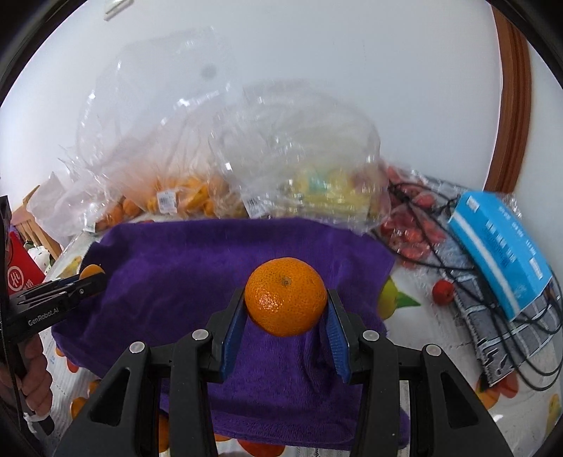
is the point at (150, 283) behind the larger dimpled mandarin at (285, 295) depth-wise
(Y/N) Y
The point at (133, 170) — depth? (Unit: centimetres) Looks like 22.9 cm.
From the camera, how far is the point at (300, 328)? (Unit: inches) 3.9 in from the camera.
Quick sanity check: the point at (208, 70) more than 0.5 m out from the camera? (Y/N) N
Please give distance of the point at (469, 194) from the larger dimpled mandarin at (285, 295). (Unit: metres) Roughly 0.245 m.
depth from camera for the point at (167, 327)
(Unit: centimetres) Maybe 17.8 cm.
